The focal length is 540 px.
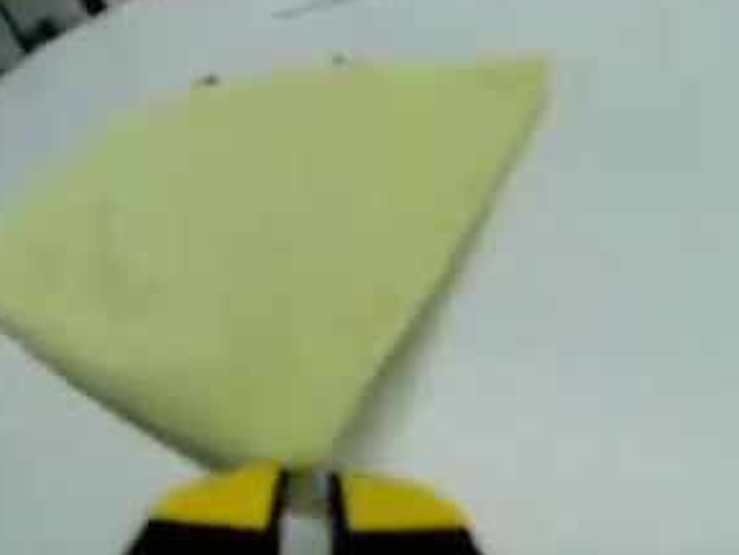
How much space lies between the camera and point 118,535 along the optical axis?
13.9cm

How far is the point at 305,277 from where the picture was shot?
0.565 ft

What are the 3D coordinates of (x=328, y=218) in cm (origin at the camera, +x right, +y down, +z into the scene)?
(-1.5, -2.1, 19.2)

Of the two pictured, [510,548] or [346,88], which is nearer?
[510,548]

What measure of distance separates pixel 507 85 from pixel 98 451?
22.6 centimetres

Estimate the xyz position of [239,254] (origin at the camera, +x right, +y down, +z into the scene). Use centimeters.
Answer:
(-4.8, -0.8, 19.5)

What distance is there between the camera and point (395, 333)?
0.497 feet

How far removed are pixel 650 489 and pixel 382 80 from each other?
23.7 centimetres

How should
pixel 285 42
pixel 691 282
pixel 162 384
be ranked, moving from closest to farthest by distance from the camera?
pixel 691 282, pixel 162 384, pixel 285 42

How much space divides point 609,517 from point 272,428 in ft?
0.284

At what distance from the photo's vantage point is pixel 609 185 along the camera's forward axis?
17.0 centimetres

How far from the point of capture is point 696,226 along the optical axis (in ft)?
0.475

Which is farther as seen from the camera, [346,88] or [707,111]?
[346,88]

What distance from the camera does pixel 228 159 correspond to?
27.2 centimetres

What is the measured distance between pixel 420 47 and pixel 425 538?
28.0cm

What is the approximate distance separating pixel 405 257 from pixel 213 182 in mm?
133

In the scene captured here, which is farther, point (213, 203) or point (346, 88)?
point (346, 88)

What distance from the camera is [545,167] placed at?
18.8 centimetres

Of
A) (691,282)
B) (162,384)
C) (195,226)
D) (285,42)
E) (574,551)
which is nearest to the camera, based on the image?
(574,551)

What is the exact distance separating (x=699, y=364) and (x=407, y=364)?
8.1cm

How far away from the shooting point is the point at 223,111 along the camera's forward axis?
32.2 centimetres

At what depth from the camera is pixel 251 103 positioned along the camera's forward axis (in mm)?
316

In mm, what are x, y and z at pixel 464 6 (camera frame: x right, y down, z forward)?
(68, -177, 321)
